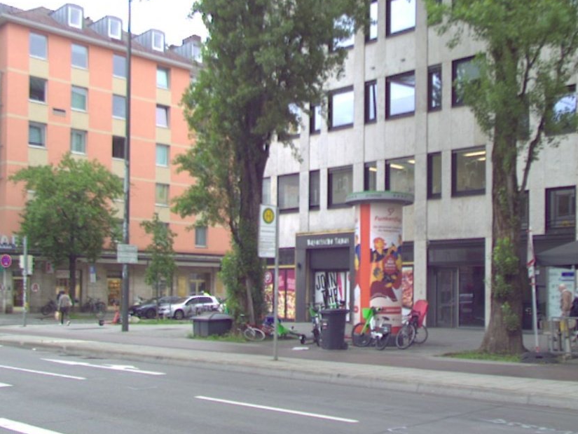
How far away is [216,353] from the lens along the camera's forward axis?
17562 mm

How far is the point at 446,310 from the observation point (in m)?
28.4

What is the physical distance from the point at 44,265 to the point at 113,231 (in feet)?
21.1

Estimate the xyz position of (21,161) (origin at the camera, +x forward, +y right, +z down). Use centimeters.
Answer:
(4643, -1730, -340)

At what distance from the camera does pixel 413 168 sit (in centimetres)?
2736

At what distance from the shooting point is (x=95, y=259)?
1767 inches

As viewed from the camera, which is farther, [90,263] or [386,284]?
[90,263]

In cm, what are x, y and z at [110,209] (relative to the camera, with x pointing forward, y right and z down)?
(5028, -1264, -42)

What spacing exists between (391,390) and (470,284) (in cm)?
1927

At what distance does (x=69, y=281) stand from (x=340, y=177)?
2559cm

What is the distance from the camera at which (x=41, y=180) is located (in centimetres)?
4000

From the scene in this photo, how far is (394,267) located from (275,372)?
6.85 m

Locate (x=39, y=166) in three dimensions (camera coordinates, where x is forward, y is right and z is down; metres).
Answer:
(47.21, -16.42, -3.14)

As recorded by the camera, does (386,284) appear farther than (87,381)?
Yes

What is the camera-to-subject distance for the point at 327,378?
12.5 m

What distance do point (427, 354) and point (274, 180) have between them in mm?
17379

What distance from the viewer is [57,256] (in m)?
42.3

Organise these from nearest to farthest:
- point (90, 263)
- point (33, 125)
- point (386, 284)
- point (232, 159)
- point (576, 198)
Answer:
point (386, 284) → point (232, 159) → point (576, 198) → point (90, 263) → point (33, 125)

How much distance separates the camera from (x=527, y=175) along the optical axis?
16228 millimetres

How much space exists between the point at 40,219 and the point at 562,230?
2692 cm

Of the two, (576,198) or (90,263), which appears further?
(90,263)

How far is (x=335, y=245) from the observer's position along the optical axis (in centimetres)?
2971

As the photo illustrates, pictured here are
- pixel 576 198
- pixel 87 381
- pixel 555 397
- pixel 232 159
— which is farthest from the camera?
pixel 576 198
